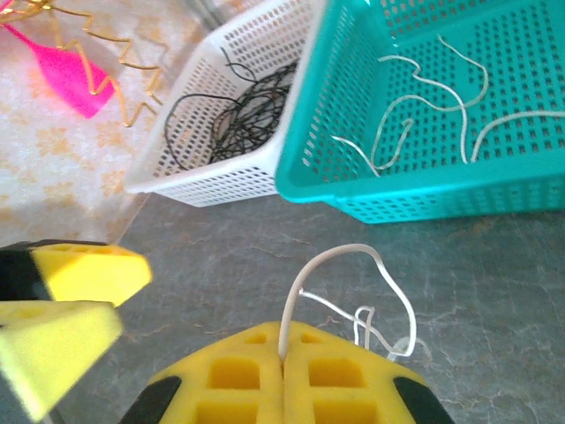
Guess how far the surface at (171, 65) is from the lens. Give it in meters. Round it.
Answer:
about 0.71 m
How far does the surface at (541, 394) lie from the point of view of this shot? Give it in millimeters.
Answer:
about 209 mm
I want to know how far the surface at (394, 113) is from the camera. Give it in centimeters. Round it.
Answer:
about 40 cm
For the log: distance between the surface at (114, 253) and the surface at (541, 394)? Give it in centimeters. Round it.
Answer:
about 27 cm
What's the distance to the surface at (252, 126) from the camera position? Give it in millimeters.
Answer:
about 536 mm
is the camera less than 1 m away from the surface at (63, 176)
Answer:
yes
